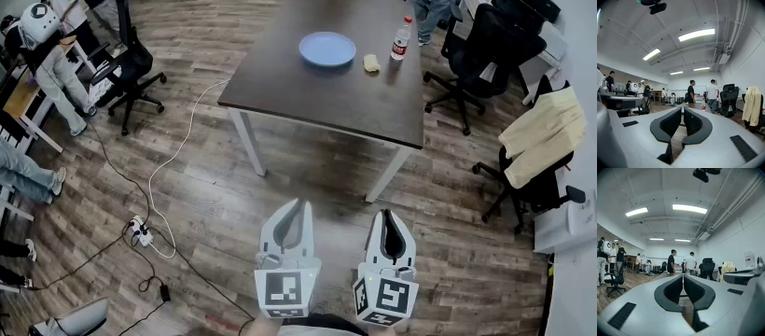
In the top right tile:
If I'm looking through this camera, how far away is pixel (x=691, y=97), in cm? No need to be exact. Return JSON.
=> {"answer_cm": 186}
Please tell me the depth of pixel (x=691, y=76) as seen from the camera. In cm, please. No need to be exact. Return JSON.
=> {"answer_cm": 502}
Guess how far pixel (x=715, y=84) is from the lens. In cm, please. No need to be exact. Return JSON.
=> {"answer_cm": 386}
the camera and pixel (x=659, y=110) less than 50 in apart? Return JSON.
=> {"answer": false}
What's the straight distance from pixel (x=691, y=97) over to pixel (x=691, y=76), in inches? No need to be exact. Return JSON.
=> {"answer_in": 137}
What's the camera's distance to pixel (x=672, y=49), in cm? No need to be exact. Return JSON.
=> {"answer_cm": 256}
